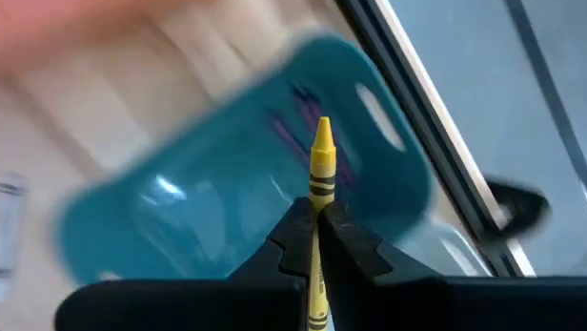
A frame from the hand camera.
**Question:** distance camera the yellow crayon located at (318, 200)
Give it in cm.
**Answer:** 10.0

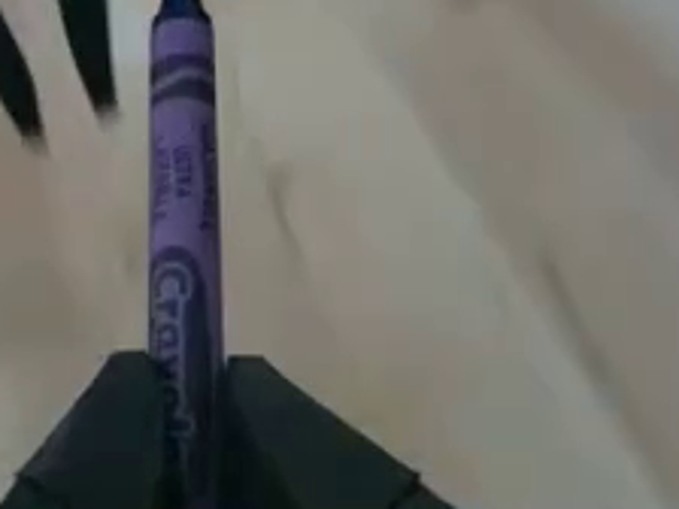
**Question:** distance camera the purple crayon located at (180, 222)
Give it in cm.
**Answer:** 10.7

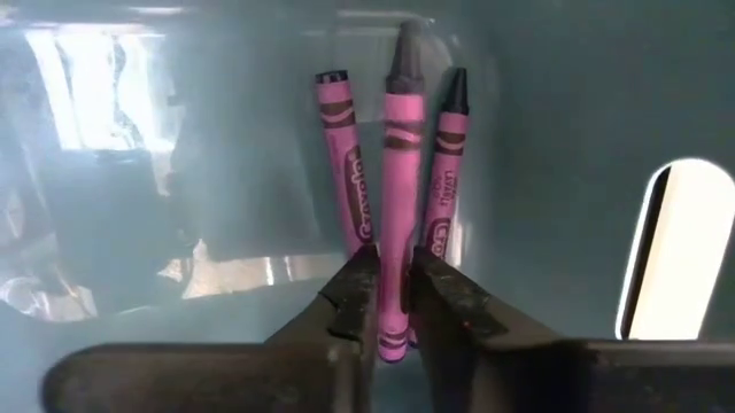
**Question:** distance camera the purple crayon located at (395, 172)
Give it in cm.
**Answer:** 8.7

